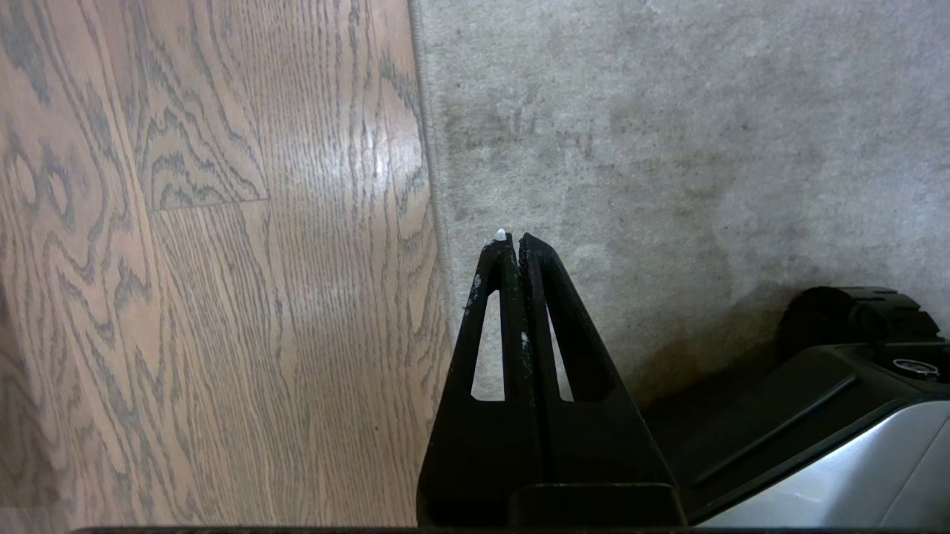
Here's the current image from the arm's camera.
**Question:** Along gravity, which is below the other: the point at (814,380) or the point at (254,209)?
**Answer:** point at (254,209)

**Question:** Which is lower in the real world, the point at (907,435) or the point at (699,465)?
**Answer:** point at (699,465)

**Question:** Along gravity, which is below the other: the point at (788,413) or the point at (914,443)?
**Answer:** point at (788,413)

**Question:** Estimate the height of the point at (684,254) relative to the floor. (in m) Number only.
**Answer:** 0.000

